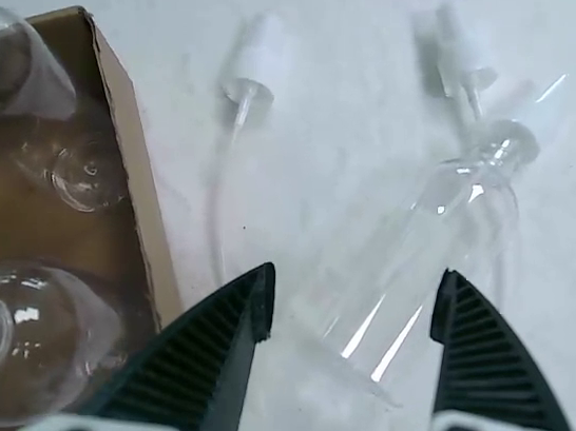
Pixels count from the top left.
Taking 2 inches as the threshold, is the boxed bottles at pixel 23,326 beyond it from the camera?
Yes
What's the 3D distance the boxed bottles at pixel 23,326 to the surface at 338,329?
About 5.0 inches
Estimate the camera's range to the surface at 400,54.
About 9.9 inches
